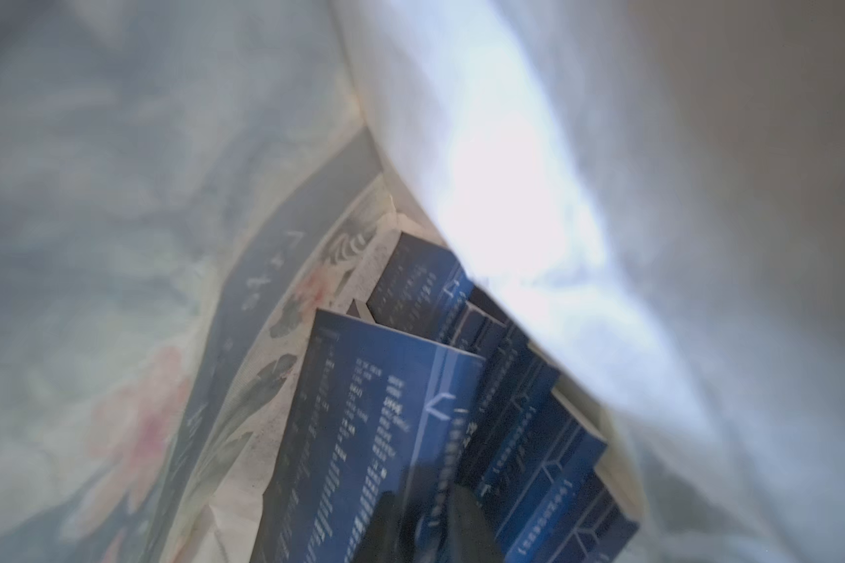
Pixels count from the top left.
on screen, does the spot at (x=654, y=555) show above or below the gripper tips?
below

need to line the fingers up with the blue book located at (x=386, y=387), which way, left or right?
left

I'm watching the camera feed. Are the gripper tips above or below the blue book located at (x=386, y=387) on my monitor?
below

